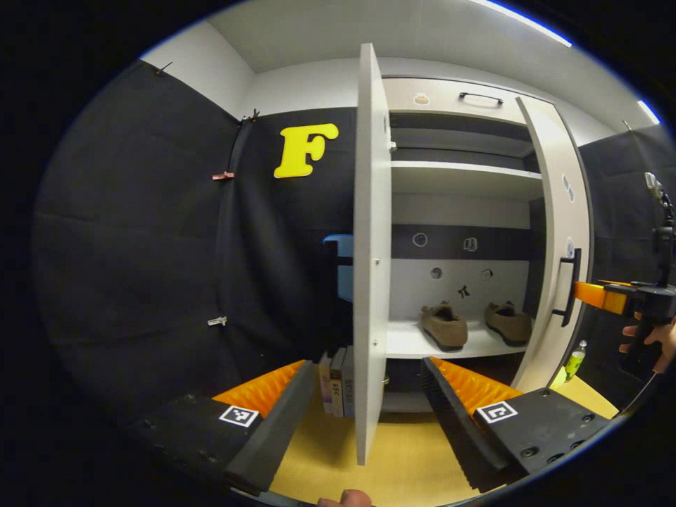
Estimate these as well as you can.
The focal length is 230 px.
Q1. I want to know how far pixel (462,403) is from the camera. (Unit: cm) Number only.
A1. 7.1

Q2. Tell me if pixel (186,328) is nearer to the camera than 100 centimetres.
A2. Yes.

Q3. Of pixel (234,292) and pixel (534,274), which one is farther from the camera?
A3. pixel (234,292)

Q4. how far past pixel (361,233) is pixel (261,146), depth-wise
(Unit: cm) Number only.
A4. 77.7

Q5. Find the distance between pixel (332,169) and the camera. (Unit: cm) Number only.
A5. 93.0

